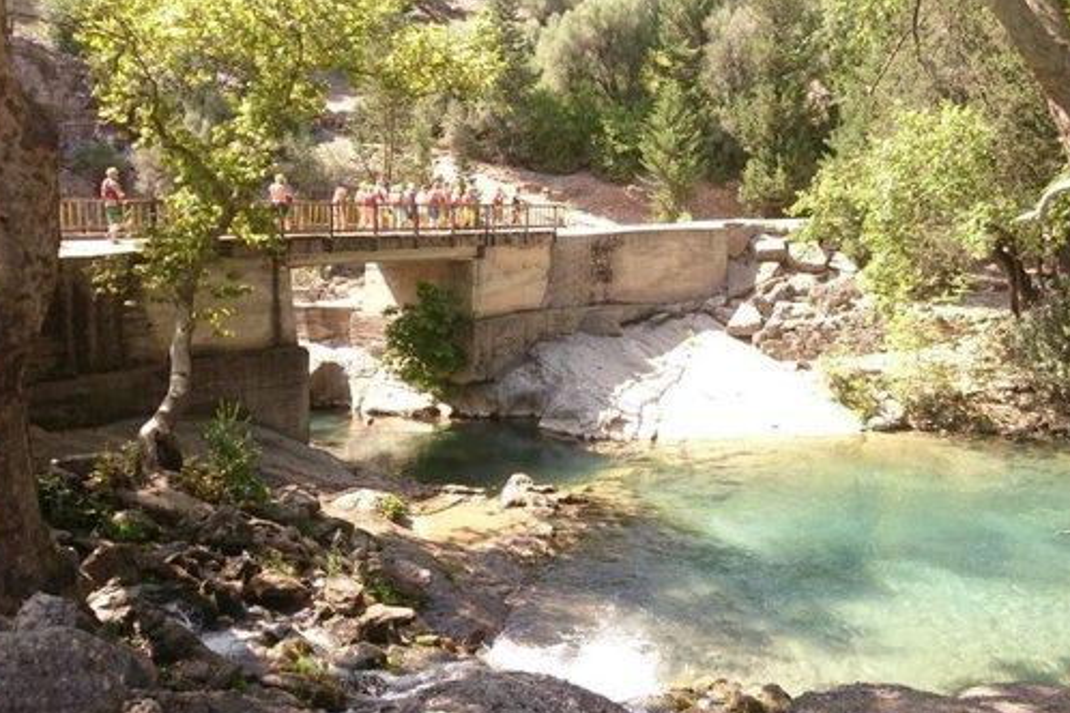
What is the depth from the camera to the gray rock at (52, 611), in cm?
532.8
